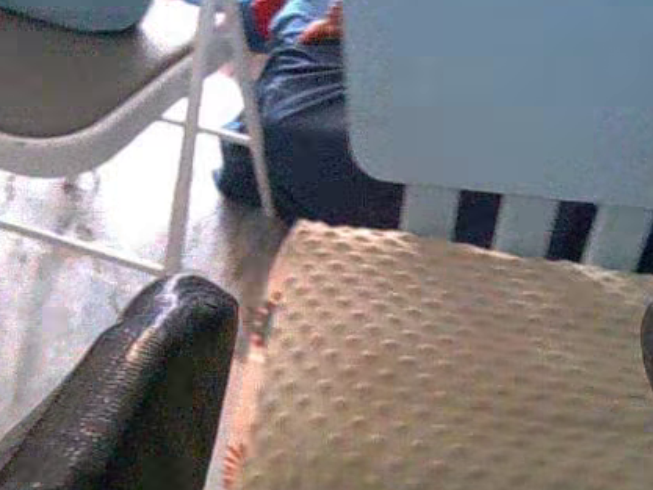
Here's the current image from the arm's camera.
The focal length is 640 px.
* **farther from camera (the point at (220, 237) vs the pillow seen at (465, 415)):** the point at (220, 237)
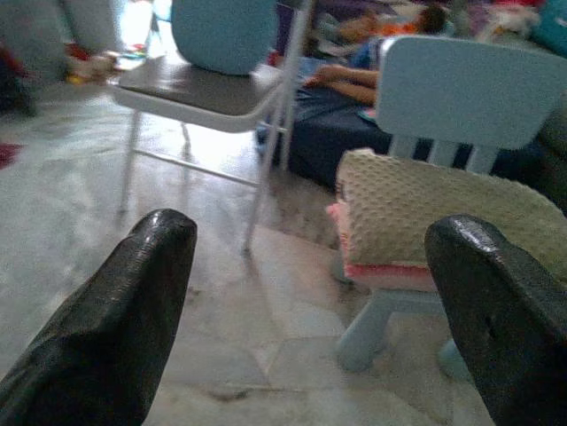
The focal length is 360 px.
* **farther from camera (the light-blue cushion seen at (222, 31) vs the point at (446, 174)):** the light-blue cushion seen at (222, 31)
